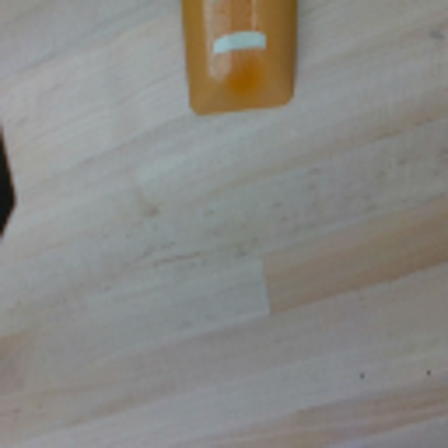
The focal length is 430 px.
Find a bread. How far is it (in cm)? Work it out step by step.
Position in the image: (243, 54)
Edges: (187, 57), (295, 57)
Span in pixels = 295 - 187 = 108 px
Real span ~ 4.5 cm
Depth = focal length * real span / span in pixels = 430 * 4.5 / 108 = 17.9 cm
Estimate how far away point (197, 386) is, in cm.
29.9
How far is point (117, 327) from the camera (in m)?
0.274
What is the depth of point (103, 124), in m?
0.215
